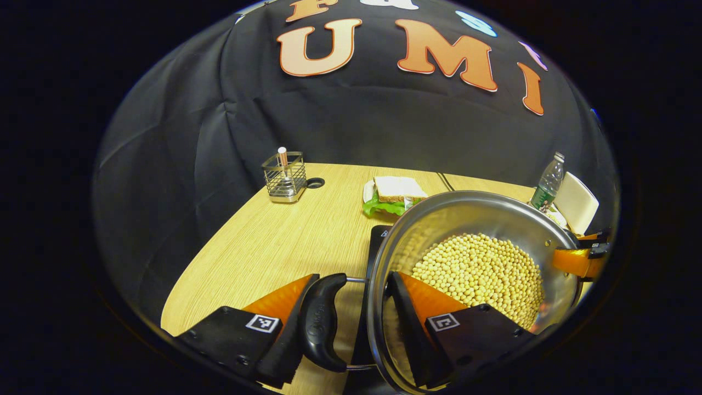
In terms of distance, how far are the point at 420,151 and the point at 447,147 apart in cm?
9.9

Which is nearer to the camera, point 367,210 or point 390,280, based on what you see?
point 390,280

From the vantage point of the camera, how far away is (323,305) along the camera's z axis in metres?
0.09

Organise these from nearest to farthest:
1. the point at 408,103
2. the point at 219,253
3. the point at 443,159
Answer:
the point at 219,253
the point at 408,103
the point at 443,159

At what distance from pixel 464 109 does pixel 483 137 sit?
0.410ft

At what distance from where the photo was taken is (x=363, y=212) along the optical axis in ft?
1.13

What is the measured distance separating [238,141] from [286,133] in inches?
7.36

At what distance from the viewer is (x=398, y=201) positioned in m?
0.31

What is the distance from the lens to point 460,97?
14.34 inches

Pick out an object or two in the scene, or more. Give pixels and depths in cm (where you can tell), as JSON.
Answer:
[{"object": "curved black plastic handle", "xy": [323, 321], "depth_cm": 7.4}, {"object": "wire mesh holder", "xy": [283, 178]}, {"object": "pot", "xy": [477, 242], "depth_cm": 19.0}, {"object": "sandwich", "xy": [394, 192], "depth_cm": 32.5}]

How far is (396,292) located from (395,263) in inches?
1.74

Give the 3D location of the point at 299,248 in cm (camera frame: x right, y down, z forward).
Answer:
(-8.1, 8.9, 25.8)

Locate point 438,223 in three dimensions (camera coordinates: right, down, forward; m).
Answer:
(0.105, 0.033, 0.187)

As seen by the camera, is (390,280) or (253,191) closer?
(390,280)

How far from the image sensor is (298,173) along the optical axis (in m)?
0.40

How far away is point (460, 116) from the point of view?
40.5cm

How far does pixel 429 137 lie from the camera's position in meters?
0.48

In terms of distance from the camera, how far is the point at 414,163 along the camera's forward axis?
1.793 feet
